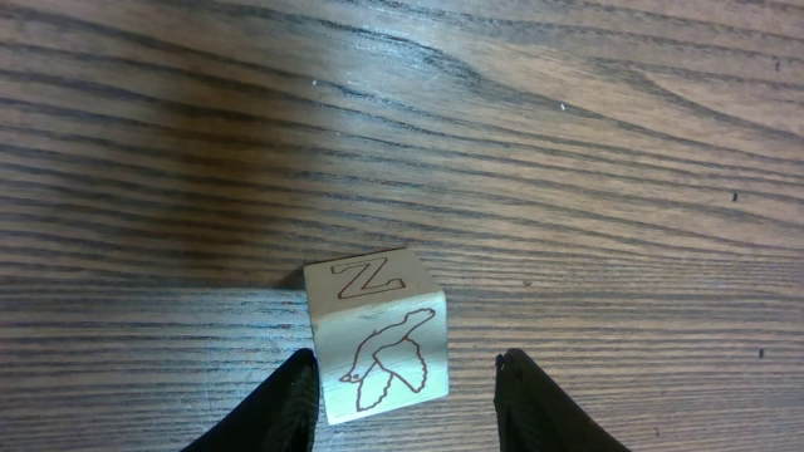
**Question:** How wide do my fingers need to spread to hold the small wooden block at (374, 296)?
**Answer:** 0.030 m

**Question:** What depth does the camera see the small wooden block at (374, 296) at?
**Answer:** 0.093 m

